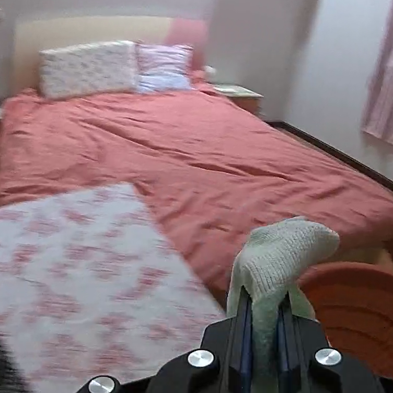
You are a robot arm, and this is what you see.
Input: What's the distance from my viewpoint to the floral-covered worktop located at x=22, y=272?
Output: The floral-covered worktop located at x=22, y=272 sits about 0.33 m away.
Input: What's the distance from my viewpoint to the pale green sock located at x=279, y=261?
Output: The pale green sock located at x=279, y=261 sits about 0.11 m away.
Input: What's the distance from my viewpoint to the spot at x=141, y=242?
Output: The spot at x=141, y=242 sits about 0.40 m away.
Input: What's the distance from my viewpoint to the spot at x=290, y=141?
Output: The spot at x=290, y=141 sits about 1.58 m away.
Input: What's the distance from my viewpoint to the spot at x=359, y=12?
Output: The spot at x=359, y=12 sits about 2.26 m away.
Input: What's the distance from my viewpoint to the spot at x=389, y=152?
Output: The spot at x=389, y=152 sits about 2.29 m away.
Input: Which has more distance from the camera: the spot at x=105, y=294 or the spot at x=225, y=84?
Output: The spot at x=225, y=84.
